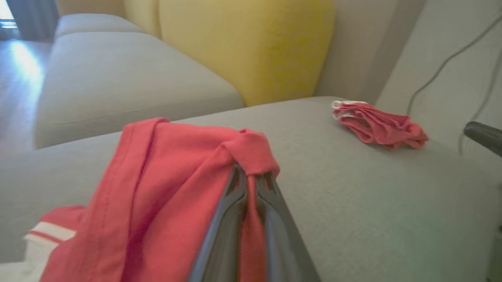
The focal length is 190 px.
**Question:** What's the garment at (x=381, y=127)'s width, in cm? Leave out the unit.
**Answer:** 6

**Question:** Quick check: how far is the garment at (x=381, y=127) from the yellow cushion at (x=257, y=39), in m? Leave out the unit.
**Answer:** 0.45

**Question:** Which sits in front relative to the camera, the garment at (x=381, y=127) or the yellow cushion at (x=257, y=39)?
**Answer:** garment

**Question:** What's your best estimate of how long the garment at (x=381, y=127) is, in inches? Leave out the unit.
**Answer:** 8

